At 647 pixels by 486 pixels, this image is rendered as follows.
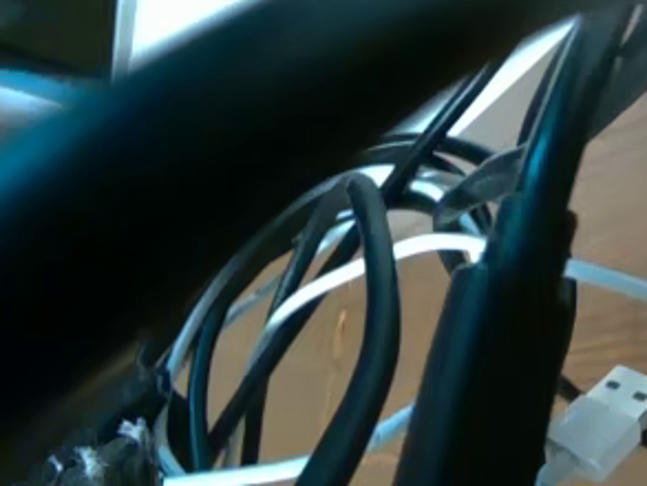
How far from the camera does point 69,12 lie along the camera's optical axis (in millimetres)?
896

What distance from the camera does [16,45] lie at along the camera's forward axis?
3.122 feet

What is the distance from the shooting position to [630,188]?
0.446m

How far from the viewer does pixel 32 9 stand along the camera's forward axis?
0.905 meters

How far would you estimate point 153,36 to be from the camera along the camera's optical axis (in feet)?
2.430

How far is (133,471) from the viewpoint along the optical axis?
9.6 cm

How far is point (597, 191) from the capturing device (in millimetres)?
483

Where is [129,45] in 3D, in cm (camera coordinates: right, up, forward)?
(-19.8, 20.4, 76.7)

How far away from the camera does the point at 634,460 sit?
0.379 m

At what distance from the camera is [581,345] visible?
1.491 feet
